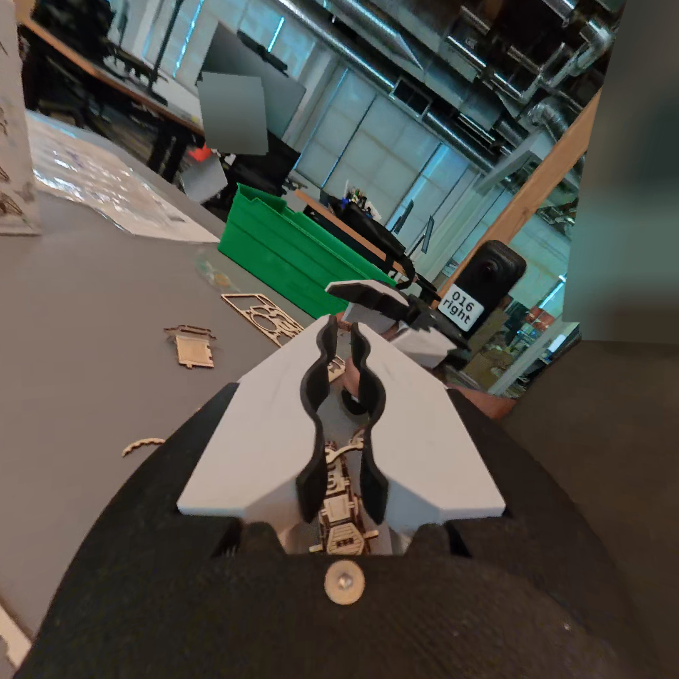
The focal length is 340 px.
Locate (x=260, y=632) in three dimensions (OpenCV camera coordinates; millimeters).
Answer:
(-11, 40, 44)

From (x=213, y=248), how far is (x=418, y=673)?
56.0cm

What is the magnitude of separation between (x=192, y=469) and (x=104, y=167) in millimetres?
639

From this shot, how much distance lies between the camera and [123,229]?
403 mm

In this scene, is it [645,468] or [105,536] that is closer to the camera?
[105,536]

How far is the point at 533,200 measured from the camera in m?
2.538

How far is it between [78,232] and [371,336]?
0.359m

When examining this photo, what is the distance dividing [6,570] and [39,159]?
48.8 cm

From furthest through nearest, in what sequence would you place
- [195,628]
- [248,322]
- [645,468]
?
[248,322]
[645,468]
[195,628]

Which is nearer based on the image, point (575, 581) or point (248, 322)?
point (575, 581)

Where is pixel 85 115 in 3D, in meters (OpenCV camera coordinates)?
(-2.103, -1.842, 2.945)

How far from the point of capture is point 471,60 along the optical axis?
3.755 meters

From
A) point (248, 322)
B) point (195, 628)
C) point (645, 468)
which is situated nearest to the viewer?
point (195, 628)

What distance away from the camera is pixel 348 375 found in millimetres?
333

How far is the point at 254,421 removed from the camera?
8.3 centimetres

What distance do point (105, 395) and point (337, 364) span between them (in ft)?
0.884

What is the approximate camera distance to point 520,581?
4.8 centimetres

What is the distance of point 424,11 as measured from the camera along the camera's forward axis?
12.537ft

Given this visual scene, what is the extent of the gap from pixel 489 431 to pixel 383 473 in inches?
1.14

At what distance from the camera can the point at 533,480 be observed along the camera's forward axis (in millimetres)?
67

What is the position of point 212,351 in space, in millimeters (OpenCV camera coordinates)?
(-114, 12, 306)

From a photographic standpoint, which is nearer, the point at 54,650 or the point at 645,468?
the point at 54,650

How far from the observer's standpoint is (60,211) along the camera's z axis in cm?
35.3
